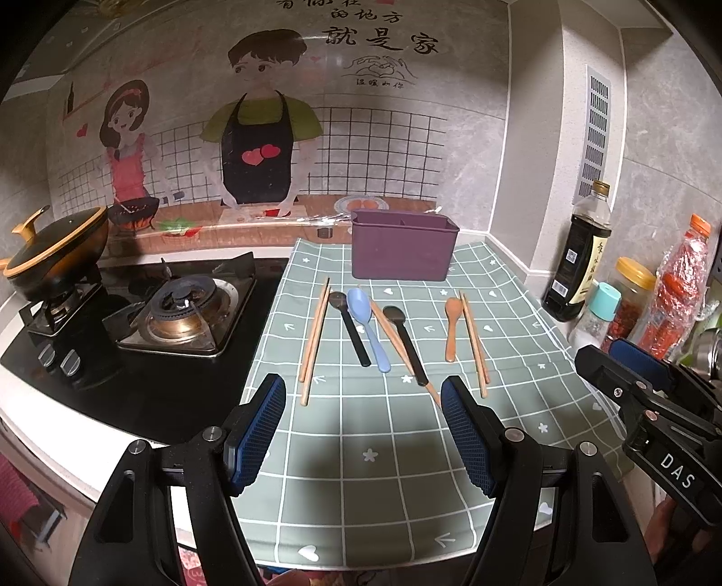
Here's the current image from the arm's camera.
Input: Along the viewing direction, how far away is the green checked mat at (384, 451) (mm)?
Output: About 234 millimeters.
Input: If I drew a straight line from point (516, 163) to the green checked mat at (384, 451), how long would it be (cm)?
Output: About 58.2 centimeters.
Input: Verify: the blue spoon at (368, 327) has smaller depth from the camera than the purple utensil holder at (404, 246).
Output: Yep.
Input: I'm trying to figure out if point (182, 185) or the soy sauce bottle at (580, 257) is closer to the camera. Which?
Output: The soy sauce bottle at (580, 257).
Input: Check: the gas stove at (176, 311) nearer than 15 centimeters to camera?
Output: Nope.
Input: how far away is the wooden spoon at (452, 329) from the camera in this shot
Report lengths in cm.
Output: About 38.4 centimeters.
